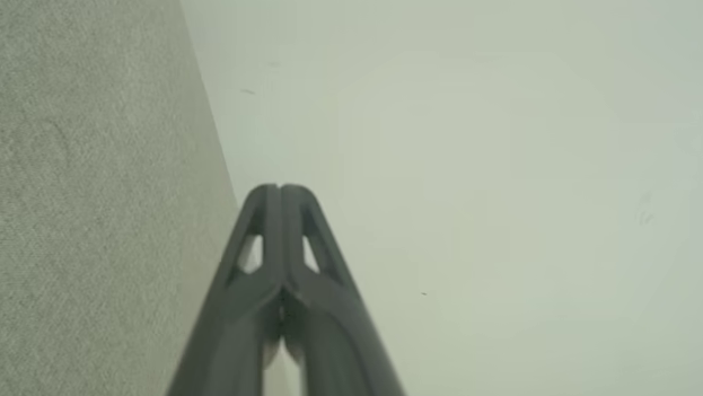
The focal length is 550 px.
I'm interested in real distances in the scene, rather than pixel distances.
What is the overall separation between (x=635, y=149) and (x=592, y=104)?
0.078 m

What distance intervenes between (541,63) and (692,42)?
0.138 m

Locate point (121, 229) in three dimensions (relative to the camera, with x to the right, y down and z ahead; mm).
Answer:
(-113, 16, 255)

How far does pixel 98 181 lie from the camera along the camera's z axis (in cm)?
23.5

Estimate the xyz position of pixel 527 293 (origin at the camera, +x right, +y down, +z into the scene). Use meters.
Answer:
(0.229, 0.126, 0.768)

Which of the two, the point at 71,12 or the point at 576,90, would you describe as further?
the point at 576,90

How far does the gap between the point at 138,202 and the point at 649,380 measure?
2.758ft

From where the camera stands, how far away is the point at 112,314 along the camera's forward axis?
238mm

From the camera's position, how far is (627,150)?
657 mm

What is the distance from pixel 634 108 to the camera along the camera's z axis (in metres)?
0.631

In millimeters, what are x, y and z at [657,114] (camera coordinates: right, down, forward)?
(322, -90, 632)

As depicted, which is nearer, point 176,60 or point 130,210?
point 130,210

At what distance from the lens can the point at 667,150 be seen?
2.153ft

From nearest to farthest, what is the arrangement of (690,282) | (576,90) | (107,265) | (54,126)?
(54,126), (107,265), (576,90), (690,282)

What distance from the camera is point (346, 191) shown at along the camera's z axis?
0.707 m

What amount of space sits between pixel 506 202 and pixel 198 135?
1.344 ft

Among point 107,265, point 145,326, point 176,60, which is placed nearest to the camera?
point 107,265

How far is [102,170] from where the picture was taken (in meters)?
0.240

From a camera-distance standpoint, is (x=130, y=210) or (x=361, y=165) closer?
(x=130, y=210)

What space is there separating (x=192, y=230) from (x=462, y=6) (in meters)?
0.391

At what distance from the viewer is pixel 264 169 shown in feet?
2.279

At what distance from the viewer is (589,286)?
764mm

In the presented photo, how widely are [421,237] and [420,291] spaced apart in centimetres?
9.0
